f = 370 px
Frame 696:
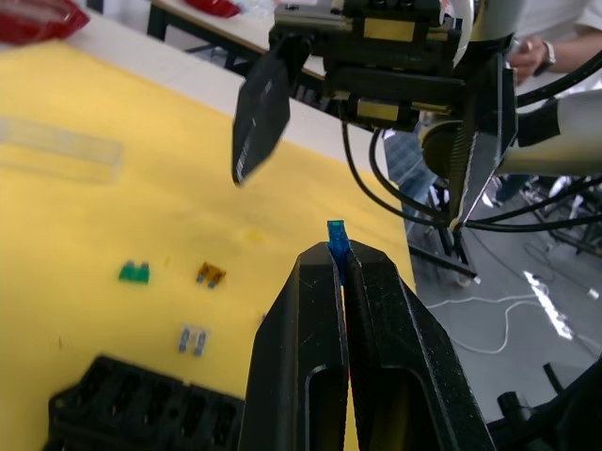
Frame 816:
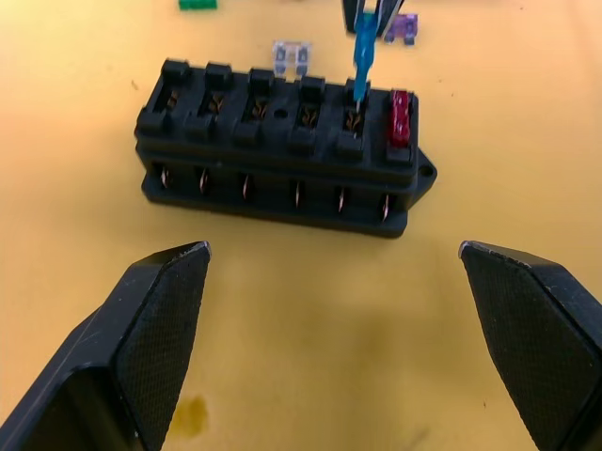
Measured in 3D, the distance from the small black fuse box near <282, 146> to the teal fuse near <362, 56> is 3.5 cm.
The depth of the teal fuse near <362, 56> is 9.7 cm.
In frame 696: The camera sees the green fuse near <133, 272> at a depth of 24.9 cm.
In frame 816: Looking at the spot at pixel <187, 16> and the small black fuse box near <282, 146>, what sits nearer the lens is the small black fuse box near <282, 146>.
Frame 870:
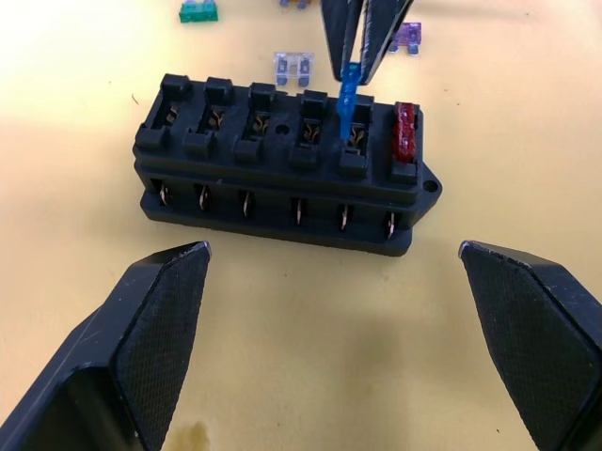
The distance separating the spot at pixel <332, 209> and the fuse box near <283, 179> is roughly 1.9 cm.
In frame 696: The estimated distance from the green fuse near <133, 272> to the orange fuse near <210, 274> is 5.2 cm.
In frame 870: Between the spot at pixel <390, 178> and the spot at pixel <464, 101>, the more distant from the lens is the spot at pixel <464, 101>.
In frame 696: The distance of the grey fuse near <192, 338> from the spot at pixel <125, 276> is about 6.3 cm.
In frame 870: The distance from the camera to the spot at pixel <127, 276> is 7.2 cm.
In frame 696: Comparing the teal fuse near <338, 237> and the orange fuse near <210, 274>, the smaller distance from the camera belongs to the teal fuse.
